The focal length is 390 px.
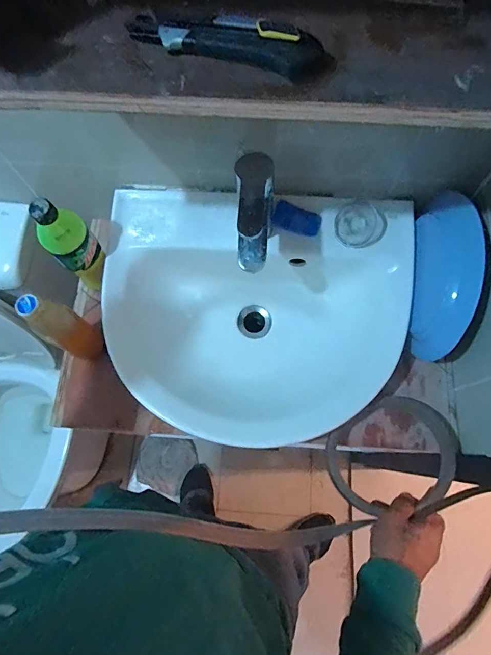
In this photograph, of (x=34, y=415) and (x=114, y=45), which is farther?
(x=34, y=415)

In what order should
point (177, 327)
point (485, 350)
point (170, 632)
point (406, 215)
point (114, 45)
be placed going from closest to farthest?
point (170, 632) → point (114, 45) → point (485, 350) → point (406, 215) → point (177, 327)

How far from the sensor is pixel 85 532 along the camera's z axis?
1.161 ft

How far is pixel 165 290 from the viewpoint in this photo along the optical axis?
2.209 ft

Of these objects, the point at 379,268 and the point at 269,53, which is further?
the point at 379,268

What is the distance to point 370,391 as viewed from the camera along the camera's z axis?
560 mm

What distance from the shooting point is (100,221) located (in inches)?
29.29

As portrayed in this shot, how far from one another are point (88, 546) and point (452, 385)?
1.811 ft

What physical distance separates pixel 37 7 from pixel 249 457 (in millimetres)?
1219

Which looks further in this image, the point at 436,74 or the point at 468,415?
the point at 468,415

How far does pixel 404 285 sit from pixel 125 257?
1.441 feet

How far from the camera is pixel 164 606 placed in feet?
0.96

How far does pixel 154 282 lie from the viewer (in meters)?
0.66

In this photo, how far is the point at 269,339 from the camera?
27.48 inches

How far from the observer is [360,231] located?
0.60 metres

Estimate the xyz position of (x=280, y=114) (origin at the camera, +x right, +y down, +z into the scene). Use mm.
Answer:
(27, -165, 300)

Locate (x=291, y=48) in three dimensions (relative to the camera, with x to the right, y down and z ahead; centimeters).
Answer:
(3.3, -20.3, 28.2)

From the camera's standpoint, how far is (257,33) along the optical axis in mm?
286

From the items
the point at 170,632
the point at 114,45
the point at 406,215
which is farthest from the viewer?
the point at 406,215

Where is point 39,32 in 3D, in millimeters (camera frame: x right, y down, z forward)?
(-177, -253, 333)

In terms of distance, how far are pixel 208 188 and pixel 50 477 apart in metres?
0.77

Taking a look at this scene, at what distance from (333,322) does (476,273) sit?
22.6 centimetres

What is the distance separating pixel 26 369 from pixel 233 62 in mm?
1038
